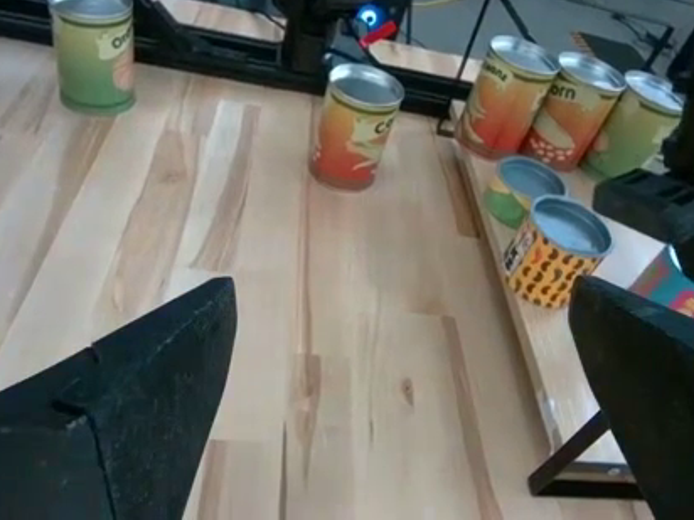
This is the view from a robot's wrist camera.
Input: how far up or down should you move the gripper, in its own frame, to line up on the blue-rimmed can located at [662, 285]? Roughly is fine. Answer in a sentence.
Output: The gripper should go 0.13 m down.
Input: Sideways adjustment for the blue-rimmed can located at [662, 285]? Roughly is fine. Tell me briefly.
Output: Best guess: 0.20 m right.
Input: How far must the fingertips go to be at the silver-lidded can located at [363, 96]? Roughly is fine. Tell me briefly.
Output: About 0.37 m straight-line.
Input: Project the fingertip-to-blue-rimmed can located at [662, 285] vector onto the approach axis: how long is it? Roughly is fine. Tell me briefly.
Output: 0.25 m ahead.
